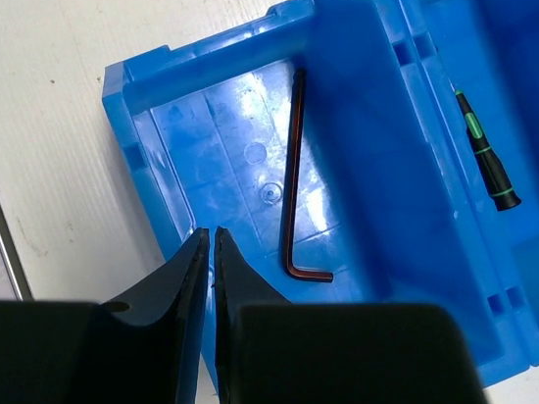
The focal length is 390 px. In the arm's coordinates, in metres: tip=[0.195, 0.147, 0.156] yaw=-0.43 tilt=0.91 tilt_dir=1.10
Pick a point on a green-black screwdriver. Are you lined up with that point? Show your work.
Green-black screwdriver: at (499, 186)
Spot straight below the gripper: (209, 221)
Gap right in the picture ≈ 0.219 m
Gap up in the picture ≈ 0.028 m
Picture right, in the arm's axes = (cos(yaw), sin(yaw)) = (cos(-0.43), sin(-0.43)) = (0.909, -0.417)
Picture up, in the arm's axes = (-sin(yaw), cos(yaw)) = (0.417, 0.909)
Move = gap right × picture right + gap up × picture up = 0.219 × (0.909, -0.417) + 0.028 × (0.417, 0.909) = (0.211, -0.066) m
Goal = tip + move = (0.195, 0.147) + (0.211, -0.066) = (0.406, 0.081) m
Length of the move = √(0.211² + (-0.066)²) = 0.221 m
Lined up (within 0.02 m)? 0.221 ≥ 0.02, so no
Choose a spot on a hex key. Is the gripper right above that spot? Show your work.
Hex key: at (297, 115)
Spot straight below the gripper: (209, 221)
Gap right in the picture ≈ 0.065 m
Gap up in the picture ≈ 0.081 m
Picture right, in the arm's axes = (cos(yaw), sin(yaw)) = (cos(-0.43), sin(-0.43)) = (0.909, -0.417)
Picture up, in the arm's axes = (-sin(yaw), cos(yaw)) = (0.417, 0.909)
Move = gap right × picture right + gap up × picture up = 0.065 × (0.909, -0.417) + 0.081 × (0.417, 0.909) = (0.093, 0.047) m
Goal = tip + move = (0.195, 0.147) + (0.093, 0.047) = (0.288, 0.194) m
Length of the move = √(0.093² + 0.047²) = 0.104 m
Lined up (within 0.02 m)? 0.104 ≥ 0.02, so no
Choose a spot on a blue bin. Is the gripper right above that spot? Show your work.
Blue bin: at (397, 216)
Spot straight below the gripper: (209, 221)
Gap right in the picture ≈ 0.121 m
Gap up in the picture ≈ 0.006 m
Picture right, in the arm's axes = (cos(yaw), sin(yaw)) = (cos(-0.43), sin(-0.43)) = (0.909, -0.417)
Picture up, in the arm's axes = (-sin(yaw), cos(yaw)) = (0.417, 0.909)
Move = gap right × picture right + gap up × picture up = 0.121 × (0.909, -0.417) + 0.006 × (0.417, 0.909) = (0.112, -0.045) m
Goal = tip + move = (0.195, 0.147) + (0.112, -0.045) = (0.307, 0.102) m
Length of the move = √(0.112² + (-0.045)²) = 0.121 m
Lined up (within 0.02 m)? 0.121 ≥ 0.02, so no
